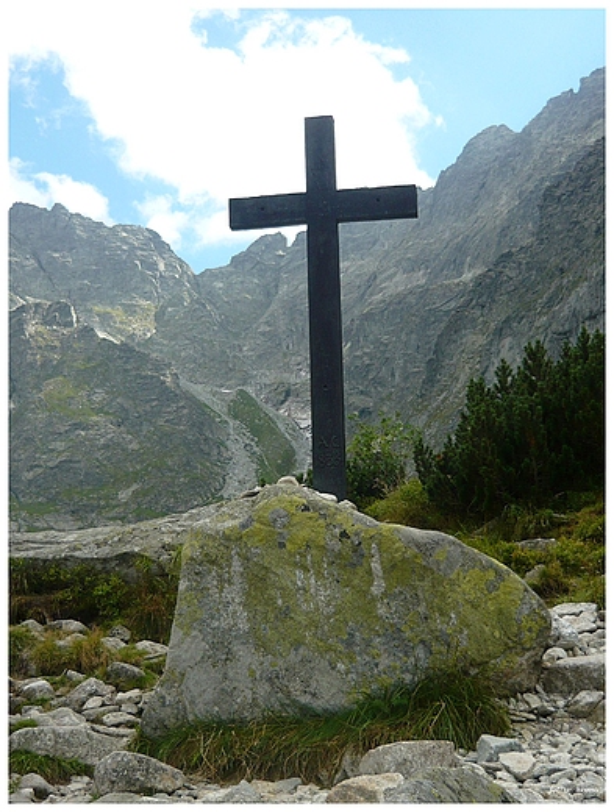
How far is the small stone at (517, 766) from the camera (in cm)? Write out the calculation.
Edge pixels: (499, 762), (536, 762)
Physical size ≈ 18.9 cm
Size in pixels = 536 - 499 = 37 px
Focal length ≈ 760 px
Depth = focal length × physical size / size in pixels = 760 × 18.9 / 37 = 388.2 cm
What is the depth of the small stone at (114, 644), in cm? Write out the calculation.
Edge pixels: (101, 639), (127, 645)
Physical size ≈ 25.8 cm
Size in pixels = √((127 - 101)² + (645 - 639)²) = 27 px
Depth = focal length × physical size / size in pixels = 760 × 25.8 / 27 = 726.2 cm
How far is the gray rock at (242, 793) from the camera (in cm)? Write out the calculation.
Edge pixels: (223, 797), (261, 797)
Physical size ≈ 18.6 cm
Size in pixels = 261 - 223 = 38 px
Depth = focal length × physical size / size in pixels = 760 × 18.6 / 38 = 372.0 cm
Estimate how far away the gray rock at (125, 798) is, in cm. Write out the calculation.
Edge pixels: (98, 798), (151, 797)
Physical size ≈ 26.9 cm
Size in pixels = √((151 - 98)² + (798 - 797)²) = 53 px
Depth = focal length × physical size / size in pixels = 760 × 26.9 / 53 = 385.7 cm
